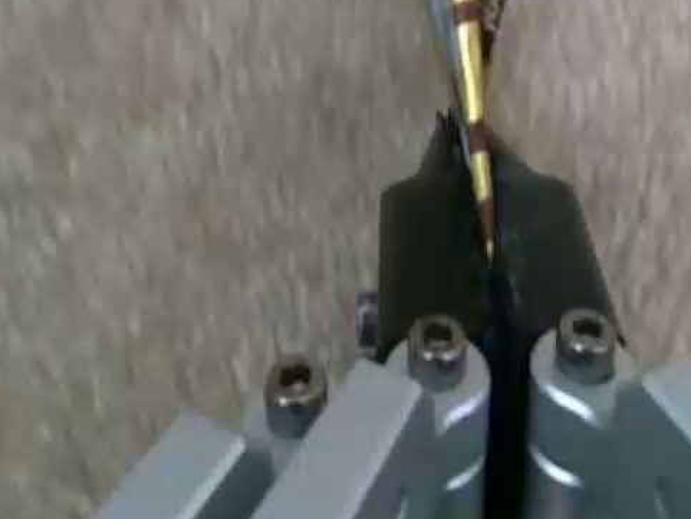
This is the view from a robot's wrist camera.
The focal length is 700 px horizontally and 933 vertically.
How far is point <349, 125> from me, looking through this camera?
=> about 12.9 cm
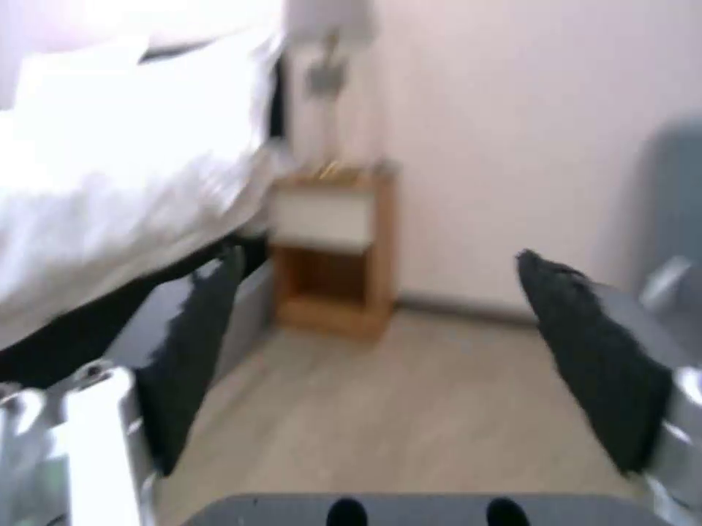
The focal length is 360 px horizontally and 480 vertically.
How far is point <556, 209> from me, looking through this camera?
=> about 124.9 cm
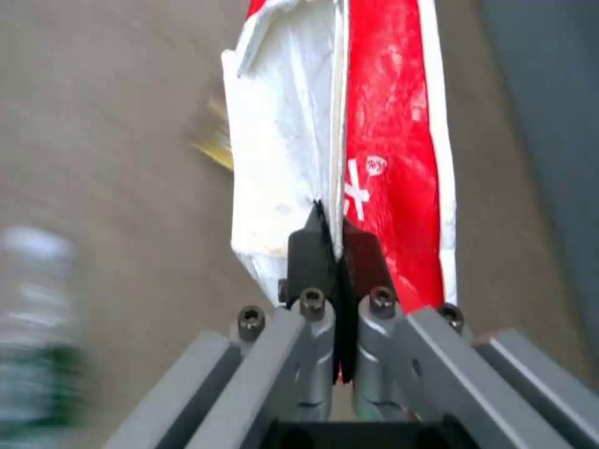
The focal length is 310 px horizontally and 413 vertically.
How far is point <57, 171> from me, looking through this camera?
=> about 34.2 cm
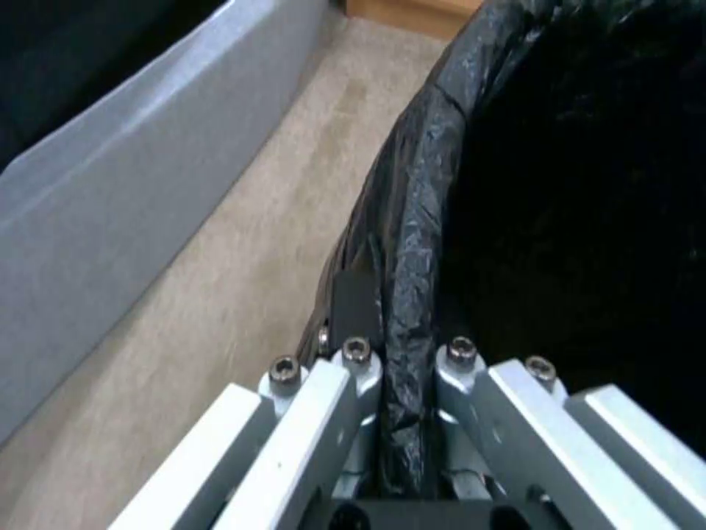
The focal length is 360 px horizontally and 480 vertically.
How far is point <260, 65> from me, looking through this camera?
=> about 53.2 cm
